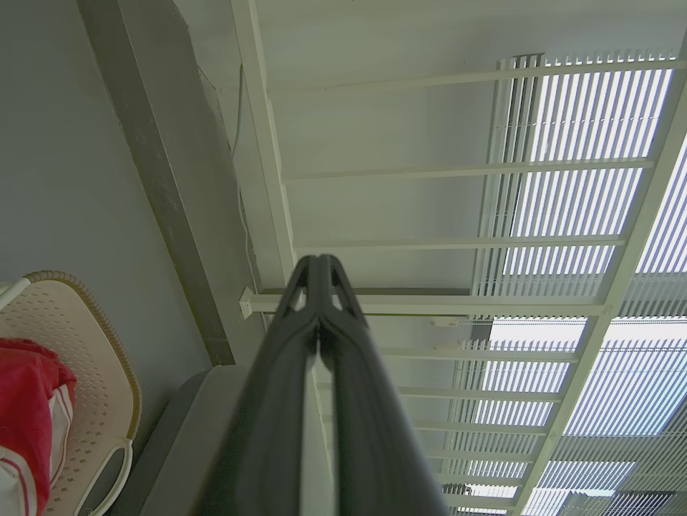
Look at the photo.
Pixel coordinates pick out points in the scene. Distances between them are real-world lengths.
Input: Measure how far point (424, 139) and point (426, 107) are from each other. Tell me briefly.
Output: About 7.7 centimetres, straight-line.
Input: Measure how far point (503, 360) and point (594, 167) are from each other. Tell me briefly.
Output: About 60.2 centimetres, straight-line.
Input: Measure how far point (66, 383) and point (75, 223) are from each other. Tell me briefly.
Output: About 25.2 centimetres, straight-line.
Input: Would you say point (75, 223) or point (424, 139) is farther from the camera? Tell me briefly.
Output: That would be point (424, 139).
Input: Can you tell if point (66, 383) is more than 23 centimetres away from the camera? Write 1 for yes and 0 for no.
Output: 1
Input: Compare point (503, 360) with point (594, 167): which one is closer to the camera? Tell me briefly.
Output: It looks like point (594, 167) is nearer.
